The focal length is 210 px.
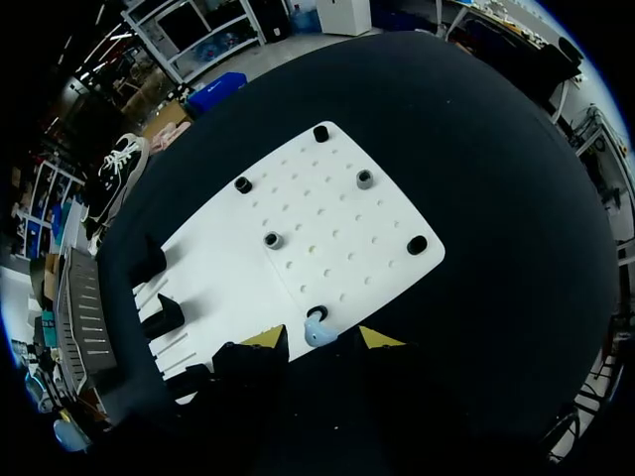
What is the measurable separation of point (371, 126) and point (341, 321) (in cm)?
17.3

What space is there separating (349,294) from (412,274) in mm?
45

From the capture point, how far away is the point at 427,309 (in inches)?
5.14

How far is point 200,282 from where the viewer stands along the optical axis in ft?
0.523

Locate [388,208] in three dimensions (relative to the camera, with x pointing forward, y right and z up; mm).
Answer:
(144, 48, 29)

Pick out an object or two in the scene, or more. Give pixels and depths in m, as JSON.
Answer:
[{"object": "small light-blue earbud", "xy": [317, 331], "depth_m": 0.106}]

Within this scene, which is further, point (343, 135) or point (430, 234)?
point (343, 135)

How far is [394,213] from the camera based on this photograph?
0.468ft

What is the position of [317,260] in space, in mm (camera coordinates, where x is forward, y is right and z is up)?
(146, -3, -8)

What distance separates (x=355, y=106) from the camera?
18.0cm

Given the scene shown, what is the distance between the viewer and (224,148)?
0.199 metres

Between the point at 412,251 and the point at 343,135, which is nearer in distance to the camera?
the point at 412,251

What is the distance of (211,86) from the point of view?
78.9 centimetres

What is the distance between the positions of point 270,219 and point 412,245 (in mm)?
106

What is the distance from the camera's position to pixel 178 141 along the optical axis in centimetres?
22.9

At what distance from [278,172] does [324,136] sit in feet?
0.167

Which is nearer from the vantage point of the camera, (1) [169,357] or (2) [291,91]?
(1) [169,357]

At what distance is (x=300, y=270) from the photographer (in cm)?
14.6
